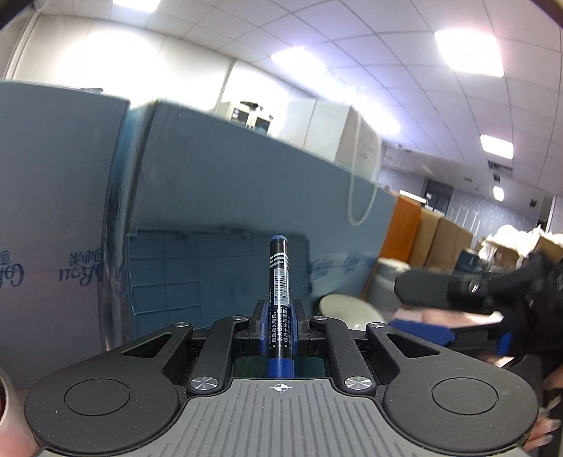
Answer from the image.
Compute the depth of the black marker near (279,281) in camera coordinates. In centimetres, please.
12.8 centimetres

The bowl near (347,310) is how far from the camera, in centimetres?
38.4 centimetres

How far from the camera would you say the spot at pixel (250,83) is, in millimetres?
3551 millimetres

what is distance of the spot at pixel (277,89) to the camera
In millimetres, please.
3846 millimetres

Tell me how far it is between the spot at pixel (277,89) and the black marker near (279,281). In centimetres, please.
453.2 centimetres

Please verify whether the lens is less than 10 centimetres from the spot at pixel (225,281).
no

